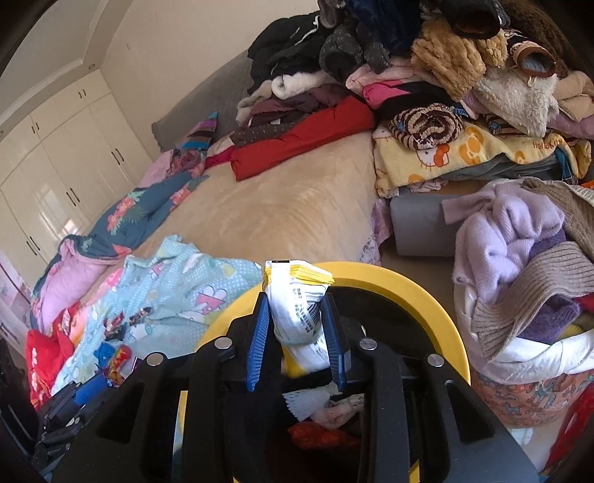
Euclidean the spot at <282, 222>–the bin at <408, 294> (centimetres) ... 29.3
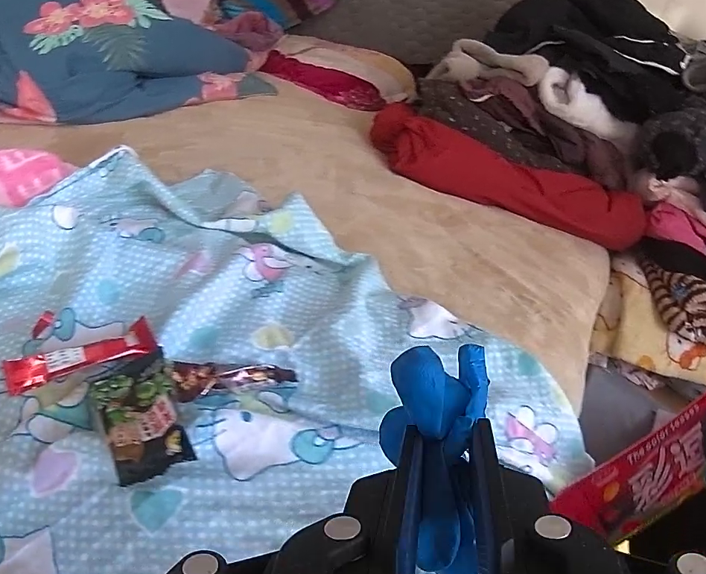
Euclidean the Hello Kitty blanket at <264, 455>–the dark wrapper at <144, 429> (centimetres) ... 7.5
